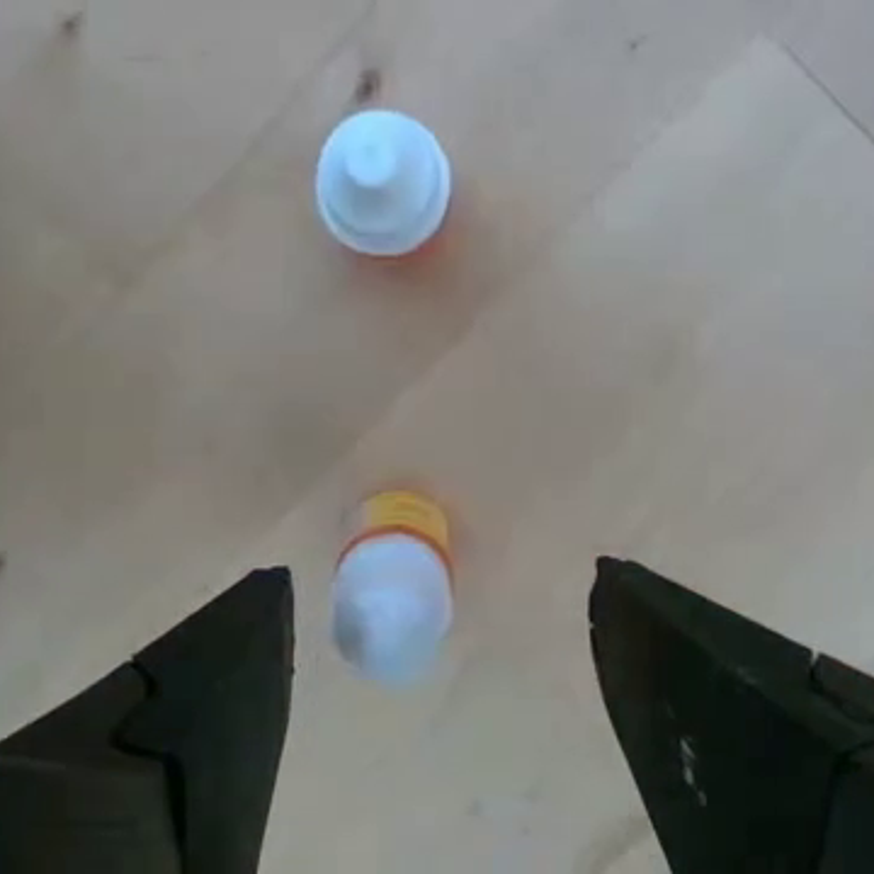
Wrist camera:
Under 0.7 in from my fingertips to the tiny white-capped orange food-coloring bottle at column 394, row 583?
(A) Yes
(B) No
A
